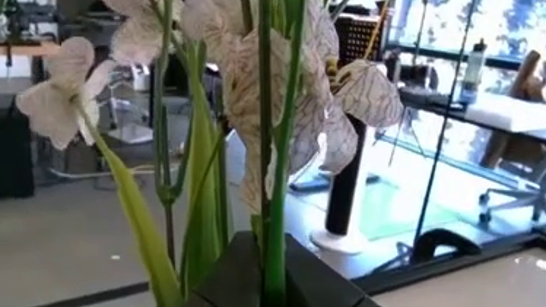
Question: Nearer to camera: the surface at column 543, row 5, or the surface at column 45, row 244?
(1) the surface at column 543, row 5
(2) the surface at column 45, row 244
Answer: (2) the surface at column 45, row 244

Question: distance camera the surface at column 48, row 285
(1) 3.11 m
(2) 1.80 m
Answer: (2) 1.80 m

Question: please estimate depth for the surface at column 387, row 201
(1) 3.05 m
(2) 2.08 m
Answer: (1) 3.05 m

Question: the depth at the surface at column 356, row 208?
(1) 0.59 m
(2) 0.29 m
(3) 2.41 m
(4) 1.19 m
Answer: (3) 2.41 m

Question: quick check: the surface at column 35, row 293 or the surface at column 117, row 225 closer to cam?
(1) the surface at column 35, row 293
(2) the surface at column 117, row 225
Answer: (1) the surface at column 35, row 293

